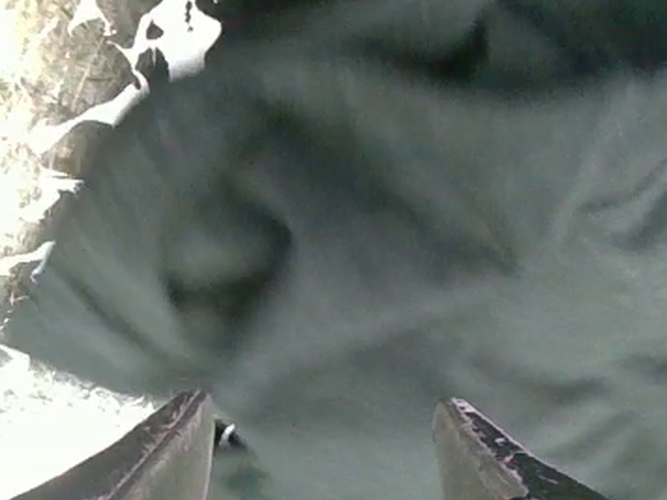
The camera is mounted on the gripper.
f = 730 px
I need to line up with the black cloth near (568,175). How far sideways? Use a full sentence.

With respect to the gripper tips, the lateral displacement of the black cloth is 0.069 meters to the right.

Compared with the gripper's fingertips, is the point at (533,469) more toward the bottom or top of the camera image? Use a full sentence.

The point at (533,469) is closer to the bottom edge than the gripper's fingertips.

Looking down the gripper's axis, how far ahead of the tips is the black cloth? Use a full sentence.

Along the gripper's pointing direction, the black cloth lies ahead of the fingertips by 0.085 meters.

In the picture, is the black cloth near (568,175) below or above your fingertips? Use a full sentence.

In the picture, the black cloth near (568,175) is above the fingertips.

